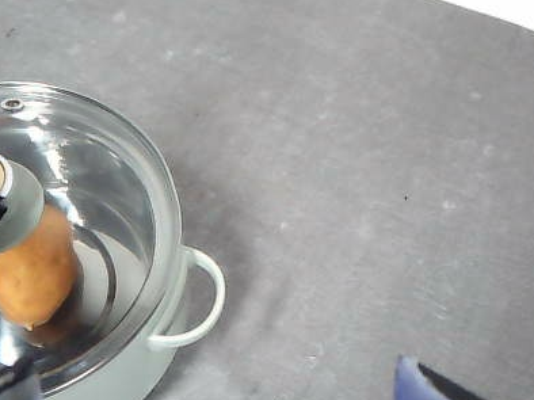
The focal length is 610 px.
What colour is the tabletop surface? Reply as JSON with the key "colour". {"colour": "grey"}
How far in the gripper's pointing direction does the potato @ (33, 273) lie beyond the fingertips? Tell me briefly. Still 27.1 cm.
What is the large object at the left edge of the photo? A pot with a glass lid
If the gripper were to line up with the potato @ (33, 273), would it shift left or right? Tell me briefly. I'd say left.
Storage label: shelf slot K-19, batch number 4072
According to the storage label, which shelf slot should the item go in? Slot K-19
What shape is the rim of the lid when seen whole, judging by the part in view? The rim of the lid is round.
